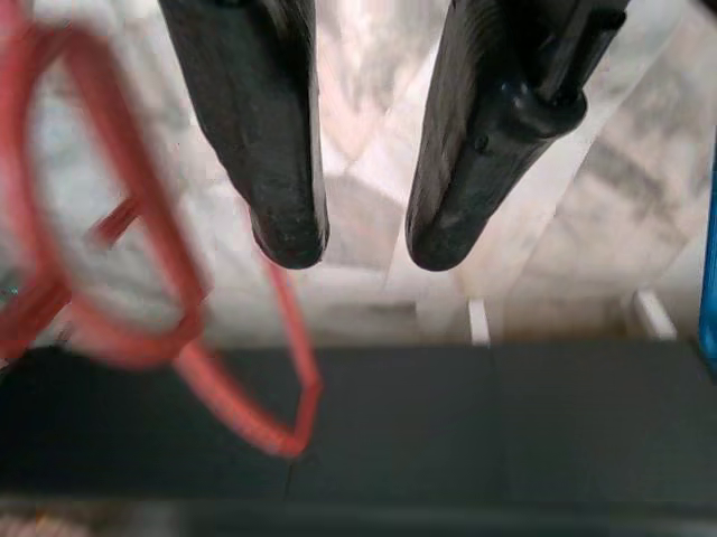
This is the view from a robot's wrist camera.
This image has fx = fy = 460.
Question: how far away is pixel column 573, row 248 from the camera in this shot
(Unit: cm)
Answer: about 100 cm

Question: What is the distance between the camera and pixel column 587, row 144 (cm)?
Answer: about 81 cm

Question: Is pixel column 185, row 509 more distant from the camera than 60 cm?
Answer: yes

